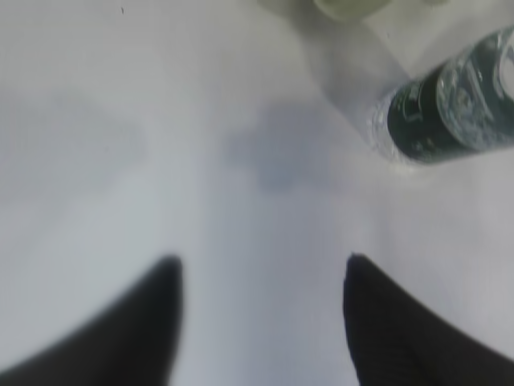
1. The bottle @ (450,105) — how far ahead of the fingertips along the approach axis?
0.096 meters
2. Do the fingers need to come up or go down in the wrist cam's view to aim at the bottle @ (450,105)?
up
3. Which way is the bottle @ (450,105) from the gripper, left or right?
right
